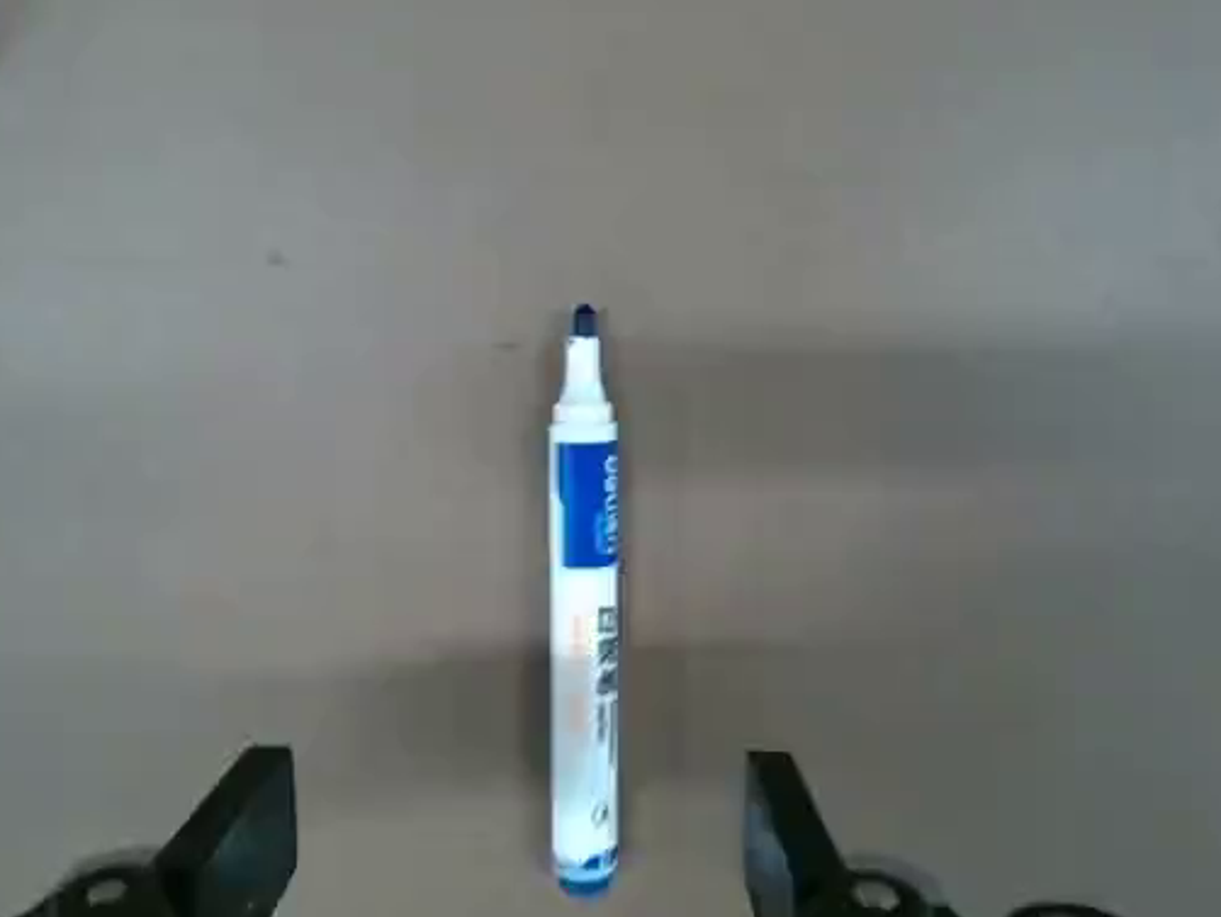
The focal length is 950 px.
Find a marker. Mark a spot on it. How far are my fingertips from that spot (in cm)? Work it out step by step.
Where the fingertips would meet: pixel (523, 779), depth ~ 15.6 cm
Marker: pixel (582, 436), depth ~ 20.7 cm
Forward = object depth - fingertip depth = 20.7 - 15.6 = 5.1 cm
Right of the fingertips ~ 1.0 cm
Down from the fingertips ~ -5.9 cm
Distance = sqrt(forward**2 + right**2 + down**2) = sqrt(5.1**2 + 1.0**2 + (-5.9)**2) = 7.9 cm
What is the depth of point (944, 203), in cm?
21.3
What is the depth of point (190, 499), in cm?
22.0
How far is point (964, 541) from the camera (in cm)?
22.2
